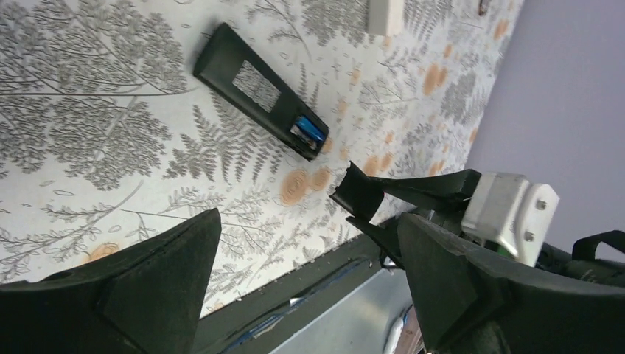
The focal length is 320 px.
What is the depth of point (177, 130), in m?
0.21
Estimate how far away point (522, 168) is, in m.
0.75
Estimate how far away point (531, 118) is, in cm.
72.4
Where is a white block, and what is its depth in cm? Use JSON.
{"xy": [385, 25], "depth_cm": 30.1}
